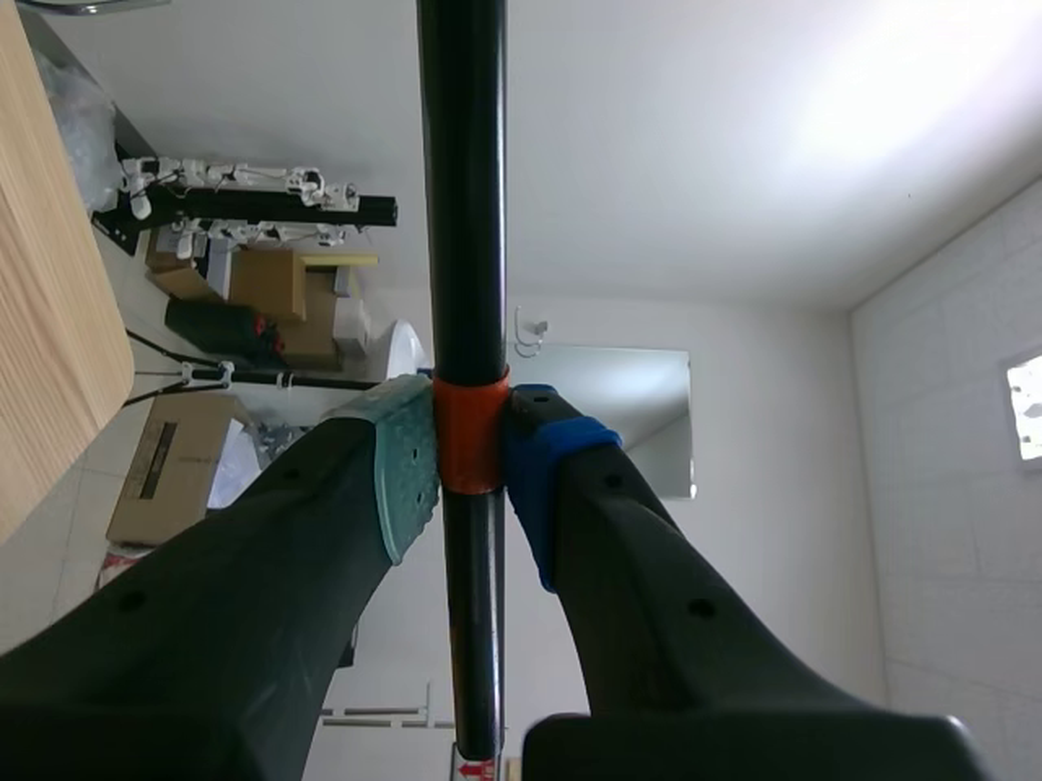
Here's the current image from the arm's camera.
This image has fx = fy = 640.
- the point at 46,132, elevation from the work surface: 0.0 cm.
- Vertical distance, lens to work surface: 33.5 cm.
